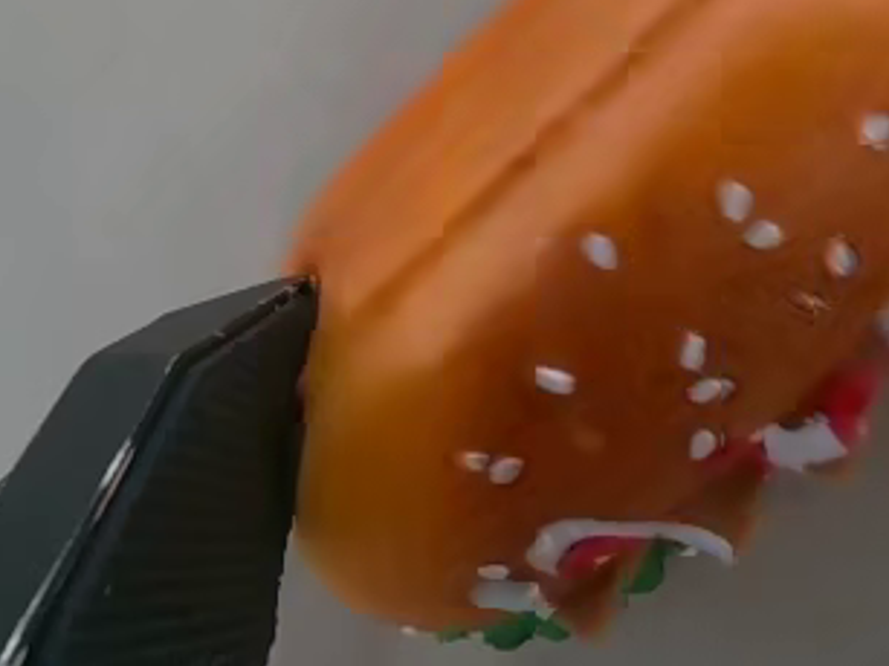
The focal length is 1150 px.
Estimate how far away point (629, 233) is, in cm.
8.0
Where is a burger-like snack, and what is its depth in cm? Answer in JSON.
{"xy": [632, 264], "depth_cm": 8.1}
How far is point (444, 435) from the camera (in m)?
0.083
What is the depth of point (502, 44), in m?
0.095
